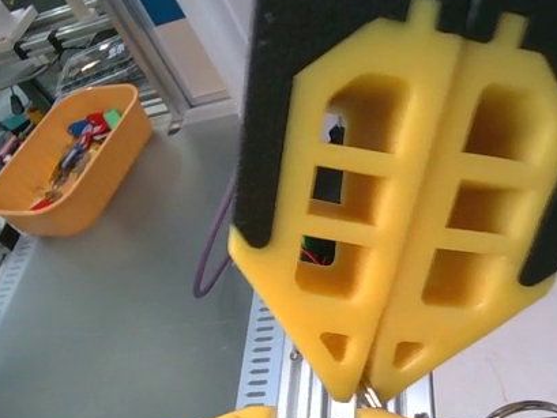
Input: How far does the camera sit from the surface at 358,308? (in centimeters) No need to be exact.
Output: approximately 8 cm
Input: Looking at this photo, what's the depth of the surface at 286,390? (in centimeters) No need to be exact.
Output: approximately 46 cm
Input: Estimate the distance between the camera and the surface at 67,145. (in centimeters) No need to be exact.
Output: approximately 84 cm
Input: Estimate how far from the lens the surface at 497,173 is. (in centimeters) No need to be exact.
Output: approximately 7 cm
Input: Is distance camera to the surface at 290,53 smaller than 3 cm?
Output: no
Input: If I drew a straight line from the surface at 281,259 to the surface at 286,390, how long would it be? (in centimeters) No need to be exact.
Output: approximately 41 cm
